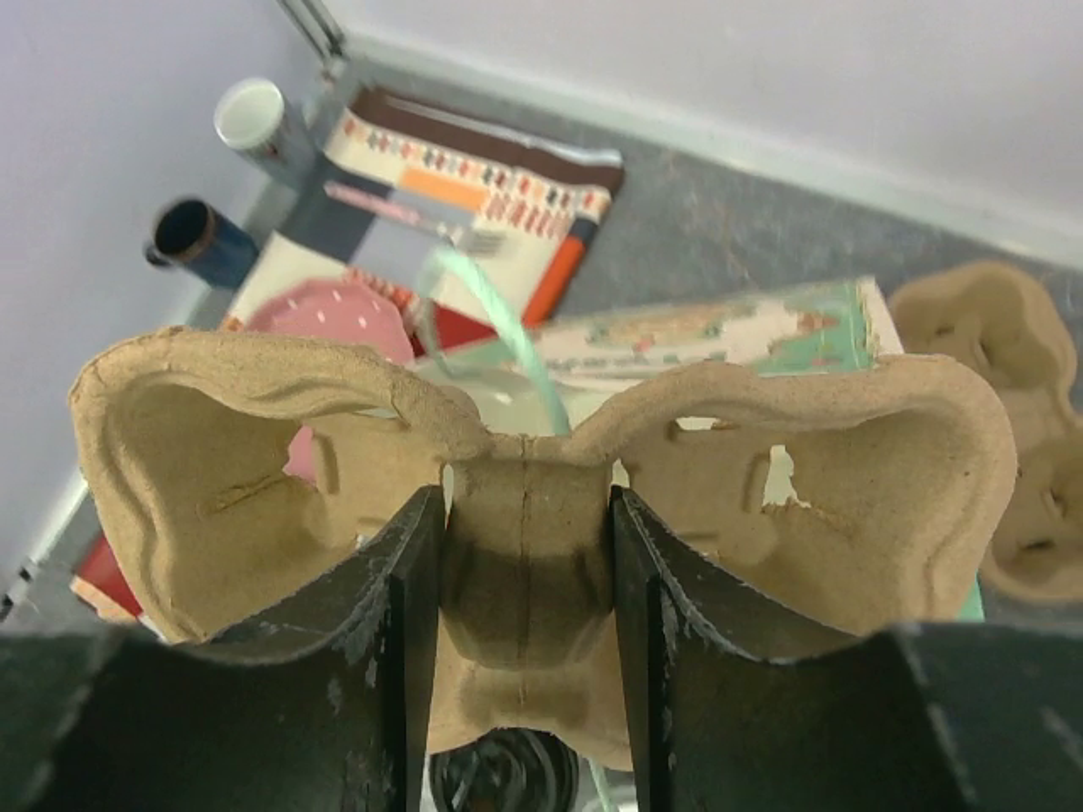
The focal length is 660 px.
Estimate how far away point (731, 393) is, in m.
0.12
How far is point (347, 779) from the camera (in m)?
0.07
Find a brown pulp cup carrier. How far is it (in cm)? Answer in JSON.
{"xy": [984, 313], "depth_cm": 45.0}
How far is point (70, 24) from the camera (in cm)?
54.2
